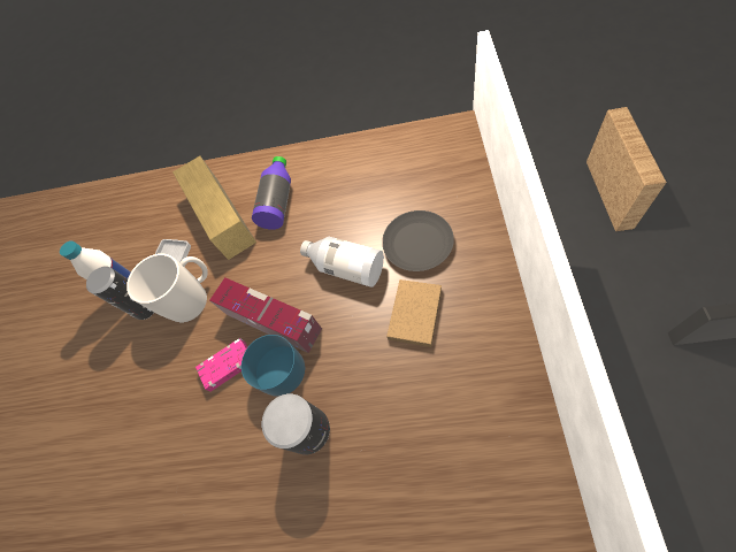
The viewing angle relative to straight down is 29°.
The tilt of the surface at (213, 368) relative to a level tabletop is 0°.
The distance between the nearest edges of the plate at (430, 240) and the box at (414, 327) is 20 mm.
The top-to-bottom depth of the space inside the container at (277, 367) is 58 mm.
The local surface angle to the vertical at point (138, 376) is 90°.
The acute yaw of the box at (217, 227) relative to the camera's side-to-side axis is 57°.
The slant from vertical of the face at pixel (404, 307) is 90°.
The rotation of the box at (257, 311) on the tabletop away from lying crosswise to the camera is 27°.
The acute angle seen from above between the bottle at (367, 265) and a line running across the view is 23°.
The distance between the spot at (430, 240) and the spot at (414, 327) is 182 mm.
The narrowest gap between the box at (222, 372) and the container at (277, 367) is 8 mm.
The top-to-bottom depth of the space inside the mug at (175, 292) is 108 mm.
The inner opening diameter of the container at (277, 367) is 89 mm.
